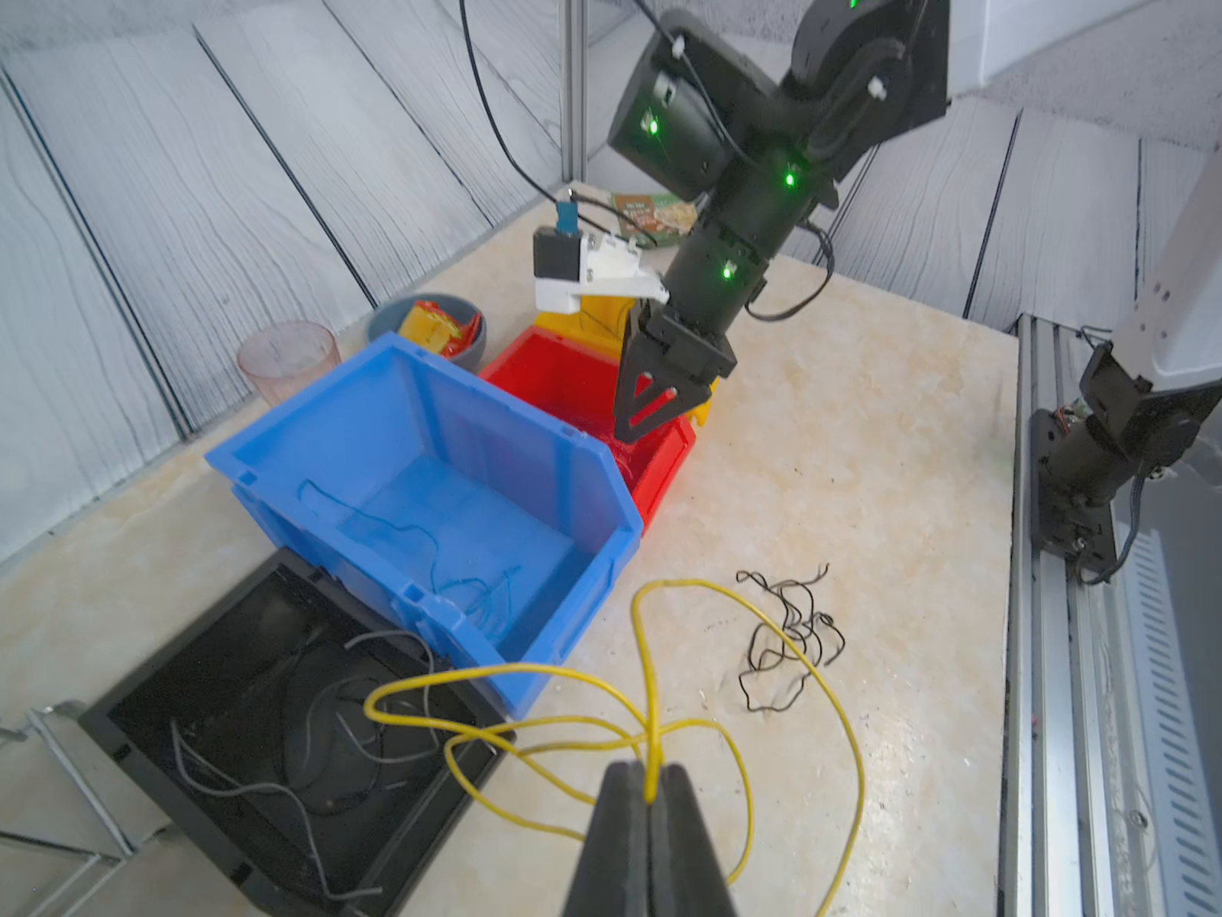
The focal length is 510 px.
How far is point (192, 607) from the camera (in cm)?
36.6
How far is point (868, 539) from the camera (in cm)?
45.7
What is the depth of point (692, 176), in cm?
28.3
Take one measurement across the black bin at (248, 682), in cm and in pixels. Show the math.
Physical size ≈ 18.0 cm
Edge pixels: (191, 625), (425, 866)
Size in the image = sqrt((425 - 191)^2 + (866 - 625)^2) = 336 px
